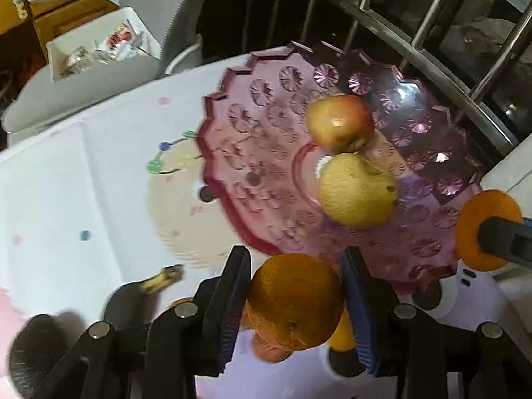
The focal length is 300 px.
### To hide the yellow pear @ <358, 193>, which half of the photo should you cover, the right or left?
right

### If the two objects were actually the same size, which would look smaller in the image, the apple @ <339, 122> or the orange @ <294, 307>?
the apple

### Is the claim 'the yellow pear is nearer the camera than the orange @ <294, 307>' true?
no

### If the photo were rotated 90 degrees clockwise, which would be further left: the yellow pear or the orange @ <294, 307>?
the orange

